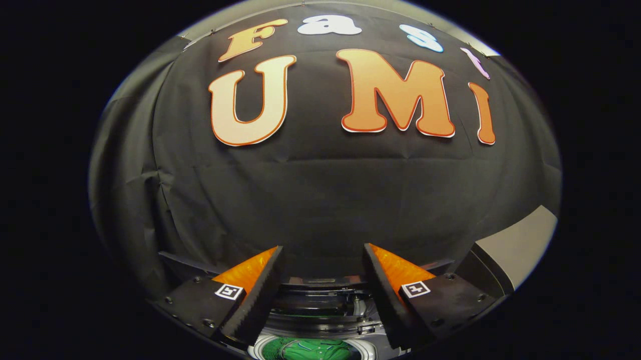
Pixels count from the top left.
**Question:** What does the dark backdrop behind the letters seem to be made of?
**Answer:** Black fabric

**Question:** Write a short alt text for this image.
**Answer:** A two-fingered gripper faces a black backdrop decorated with big cut-out letters.

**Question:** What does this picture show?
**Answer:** A fisheye view from a gripper shows its two orange-and-black fingers in front of a dark cloth backdrop with large letters spelling "Fast UMI".

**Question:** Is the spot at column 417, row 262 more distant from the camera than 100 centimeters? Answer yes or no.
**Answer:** no

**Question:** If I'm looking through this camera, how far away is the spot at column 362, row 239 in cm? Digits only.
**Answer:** 50.2

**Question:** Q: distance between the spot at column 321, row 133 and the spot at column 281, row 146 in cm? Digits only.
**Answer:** 11.5

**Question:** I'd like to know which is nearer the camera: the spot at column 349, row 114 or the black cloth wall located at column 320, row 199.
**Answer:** spot at column 349, row 114

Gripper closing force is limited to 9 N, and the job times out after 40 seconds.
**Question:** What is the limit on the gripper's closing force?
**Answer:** 9 N

